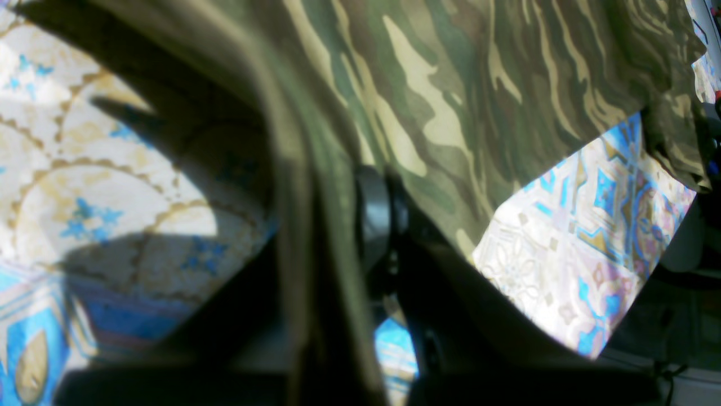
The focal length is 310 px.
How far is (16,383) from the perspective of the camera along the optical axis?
0.07 m

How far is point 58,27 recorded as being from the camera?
0.07 m
